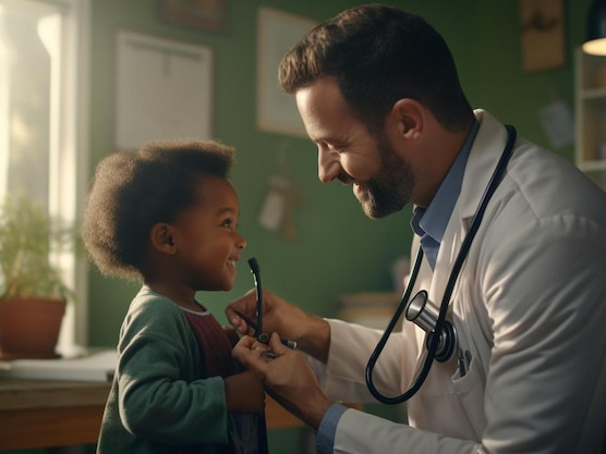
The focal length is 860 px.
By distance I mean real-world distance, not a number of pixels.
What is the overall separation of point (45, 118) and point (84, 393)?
1.54 m

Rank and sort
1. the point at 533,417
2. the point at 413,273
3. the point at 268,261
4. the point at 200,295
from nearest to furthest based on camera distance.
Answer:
the point at 533,417, the point at 413,273, the point at 200,295, the point at 268,261

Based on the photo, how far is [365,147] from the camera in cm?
147

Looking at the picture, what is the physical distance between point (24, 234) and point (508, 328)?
1.49 metres

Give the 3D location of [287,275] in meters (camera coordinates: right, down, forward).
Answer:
(-0.07, 0.21, 3.75)

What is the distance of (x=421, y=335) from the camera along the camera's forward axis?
1.58m

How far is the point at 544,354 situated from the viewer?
1195mm

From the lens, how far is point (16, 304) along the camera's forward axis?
7.12 feet

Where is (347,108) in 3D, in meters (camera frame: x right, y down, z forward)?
(0.07, -0.20, 1.45)

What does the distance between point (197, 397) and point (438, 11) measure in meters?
3.75

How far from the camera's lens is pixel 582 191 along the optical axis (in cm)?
133

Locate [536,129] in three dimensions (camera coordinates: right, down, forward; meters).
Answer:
(1.24, -0.52, 4.58)

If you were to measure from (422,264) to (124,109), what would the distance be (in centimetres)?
185

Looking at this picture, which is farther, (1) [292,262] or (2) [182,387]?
(1) [292,262]

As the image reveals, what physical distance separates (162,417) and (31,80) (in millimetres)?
2139

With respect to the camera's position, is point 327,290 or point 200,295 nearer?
point 200,295

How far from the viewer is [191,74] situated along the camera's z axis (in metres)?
3.40

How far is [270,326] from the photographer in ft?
5.11

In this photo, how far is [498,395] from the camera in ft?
3.99

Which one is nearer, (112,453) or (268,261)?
(112,453)

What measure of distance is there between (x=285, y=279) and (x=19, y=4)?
1.55m

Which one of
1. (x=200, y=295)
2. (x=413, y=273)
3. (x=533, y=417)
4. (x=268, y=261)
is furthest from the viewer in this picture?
(x=268, y=261)

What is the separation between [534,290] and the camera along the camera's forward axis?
122 cm
